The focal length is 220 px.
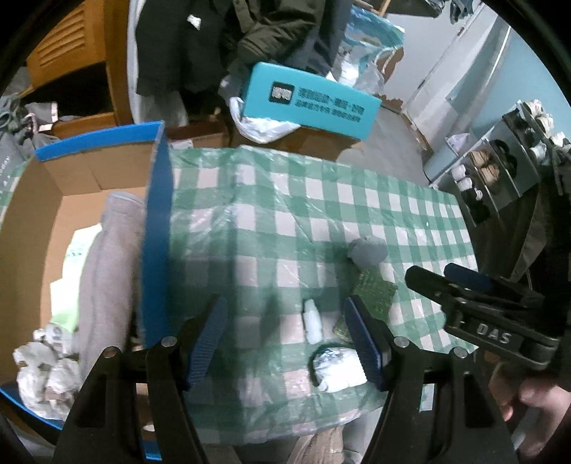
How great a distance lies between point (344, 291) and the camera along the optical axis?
291 mm

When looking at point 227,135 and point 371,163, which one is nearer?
point 227,135

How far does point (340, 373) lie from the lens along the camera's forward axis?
19.5 centimetres

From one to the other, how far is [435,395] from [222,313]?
4.19 inches

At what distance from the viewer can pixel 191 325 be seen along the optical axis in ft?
0.268

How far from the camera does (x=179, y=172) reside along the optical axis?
0.284 meters

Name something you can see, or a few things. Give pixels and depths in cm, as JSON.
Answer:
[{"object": "green checked tablecloth", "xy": [321, 200], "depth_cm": 33.4}, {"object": "white tissue pack", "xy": [339, 369], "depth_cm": 19.7}, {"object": "small white bottle", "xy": [312, 321], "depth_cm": 24.1}, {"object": "teal box", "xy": [311, 100], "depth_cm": 42.9}, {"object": "grey towel", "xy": [107, 271], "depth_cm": 12.9}]

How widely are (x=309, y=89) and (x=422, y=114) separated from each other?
1555mm

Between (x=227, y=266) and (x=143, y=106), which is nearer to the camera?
(x=227, y=266)

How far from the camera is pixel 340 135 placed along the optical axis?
20.88 inches

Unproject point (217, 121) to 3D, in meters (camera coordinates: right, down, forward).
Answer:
(-0.224, -0.400, 0.632)

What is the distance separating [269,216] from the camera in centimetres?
28.7

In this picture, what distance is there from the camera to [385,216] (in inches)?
14.57

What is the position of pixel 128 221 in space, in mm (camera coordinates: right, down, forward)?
(-145, -18, 166)

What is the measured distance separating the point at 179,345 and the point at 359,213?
1.110ft

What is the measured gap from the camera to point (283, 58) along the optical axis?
0.378 metres

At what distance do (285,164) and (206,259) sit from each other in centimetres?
18.9

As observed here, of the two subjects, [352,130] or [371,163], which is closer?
[352,130]
